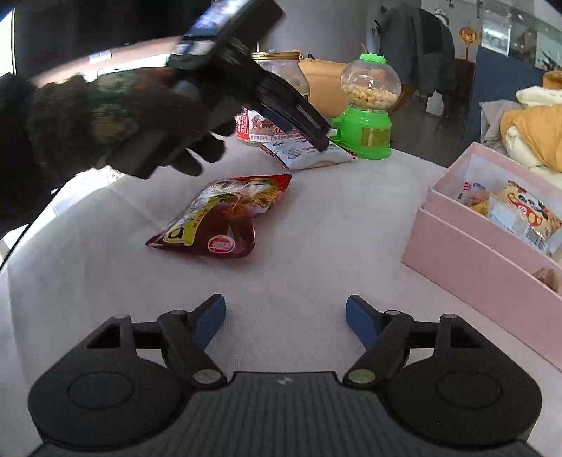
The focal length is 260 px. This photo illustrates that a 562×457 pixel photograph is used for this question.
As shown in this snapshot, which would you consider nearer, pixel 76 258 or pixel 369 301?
pixel 369 301

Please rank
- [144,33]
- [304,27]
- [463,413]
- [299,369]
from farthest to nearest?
1. [304,27]
2. [144,33]
3. [299,369]
4. [463,413]

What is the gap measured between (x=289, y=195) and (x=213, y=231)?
0.325 ft

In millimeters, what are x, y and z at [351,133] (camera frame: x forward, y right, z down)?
(333, 92, -144)

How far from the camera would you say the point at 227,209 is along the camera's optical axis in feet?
0.689

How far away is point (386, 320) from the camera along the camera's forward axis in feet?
0.306

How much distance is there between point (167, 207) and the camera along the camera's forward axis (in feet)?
0.823

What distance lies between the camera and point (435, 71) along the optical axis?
93.2 centimetres

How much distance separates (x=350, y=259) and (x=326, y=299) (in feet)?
0.140

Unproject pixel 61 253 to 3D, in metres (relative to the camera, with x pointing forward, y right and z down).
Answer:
(0.197, -0.229, 0.016)

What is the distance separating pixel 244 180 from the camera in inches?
10.57

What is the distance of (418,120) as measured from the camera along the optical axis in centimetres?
249.4

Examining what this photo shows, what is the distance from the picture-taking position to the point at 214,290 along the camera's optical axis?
0.563 feet

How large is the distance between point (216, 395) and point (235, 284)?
0.129m

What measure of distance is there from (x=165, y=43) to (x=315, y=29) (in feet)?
7.568

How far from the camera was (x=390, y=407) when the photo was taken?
0.045m

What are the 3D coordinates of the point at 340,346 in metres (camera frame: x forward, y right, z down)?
(0.140, 0.032, 0.063)

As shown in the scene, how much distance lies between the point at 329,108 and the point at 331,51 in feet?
8.842

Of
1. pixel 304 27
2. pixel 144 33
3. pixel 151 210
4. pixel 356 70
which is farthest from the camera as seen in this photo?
pixel 304 27

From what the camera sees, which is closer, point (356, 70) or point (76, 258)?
point (76, 258)

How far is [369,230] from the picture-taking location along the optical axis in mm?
218

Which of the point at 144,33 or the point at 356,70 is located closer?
the point at 356,70

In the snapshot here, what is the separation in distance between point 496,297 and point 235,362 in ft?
0.573
